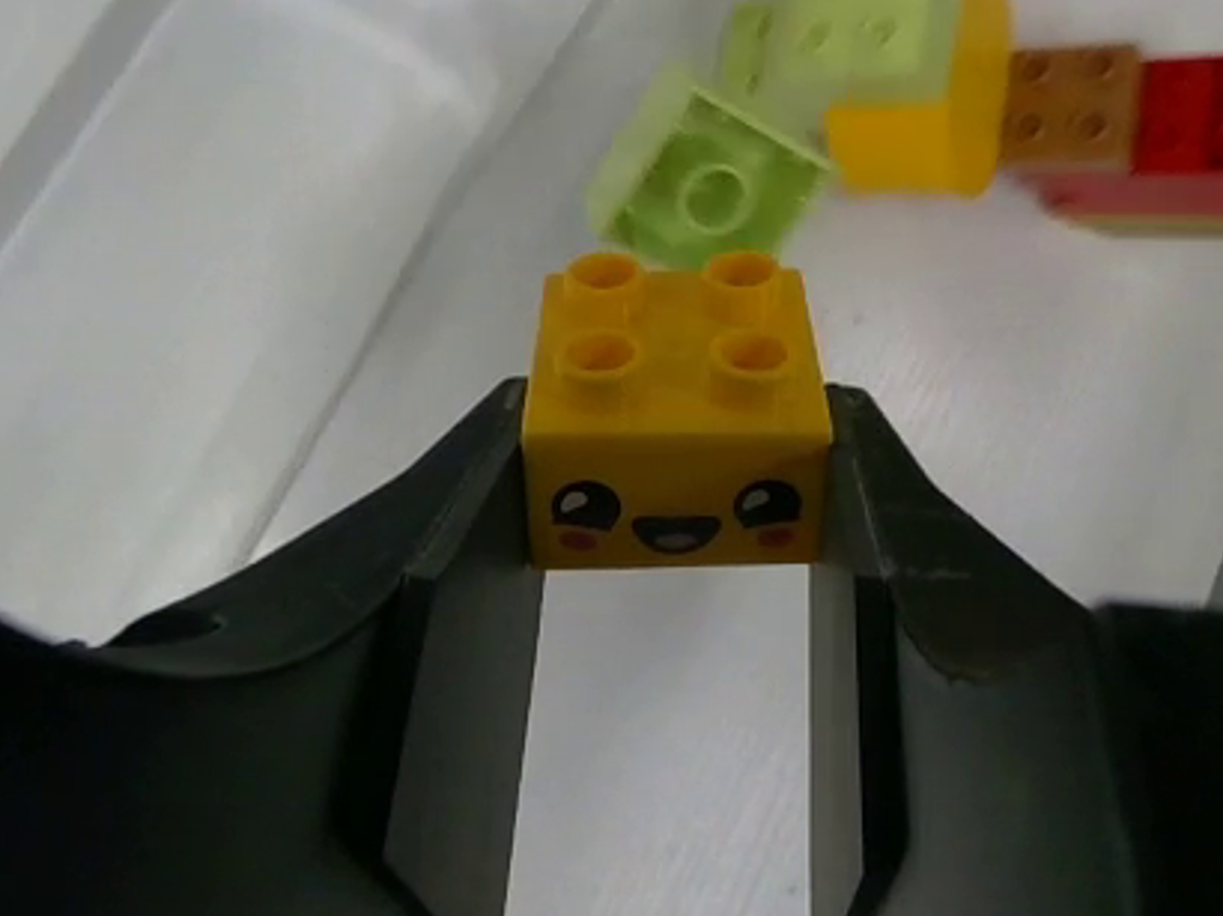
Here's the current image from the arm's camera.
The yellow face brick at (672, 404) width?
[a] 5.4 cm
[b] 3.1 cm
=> b
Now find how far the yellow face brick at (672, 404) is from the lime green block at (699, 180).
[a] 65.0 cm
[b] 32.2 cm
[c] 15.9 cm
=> c
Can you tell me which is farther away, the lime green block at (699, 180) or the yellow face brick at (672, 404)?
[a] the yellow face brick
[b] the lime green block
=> b
